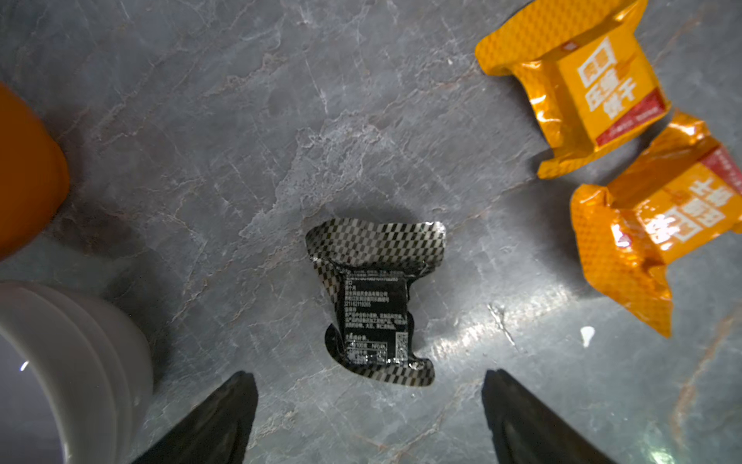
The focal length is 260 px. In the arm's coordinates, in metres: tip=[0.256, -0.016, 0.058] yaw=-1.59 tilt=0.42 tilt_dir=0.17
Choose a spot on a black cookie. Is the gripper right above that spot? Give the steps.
Black cookie: at (375, 306)
Going straight down, the gripper lands at: (374, 337)
Gap right in the image: about 0.000 m
Gap up in the image: about 0.015 m
Image right, in the arm's axes = (cos(yaw), sin(yaw)) = (cos(-1.59), sin(-1.59)) = (-0.019, -1.000)
Image up, in the arm's axes = (-sin(yaw), cos(yaw)) = (1.000, -0.019)
Move = gap right * image right + gap up * image up = 0.000 * (-0.019, -1.000) + 0.015 * (1.000, -0.019) = (0.015, 0.000) m
Goal = tip + move = (0.256, -0.016) + (0.015, 0.000) = (0.271, -0.016) m
Distance to move = sqrt(0.015^2 + 0.000^2) = 0.015 m
Lined up (within 0.02 m)? 0.015 < 0.02, so yes
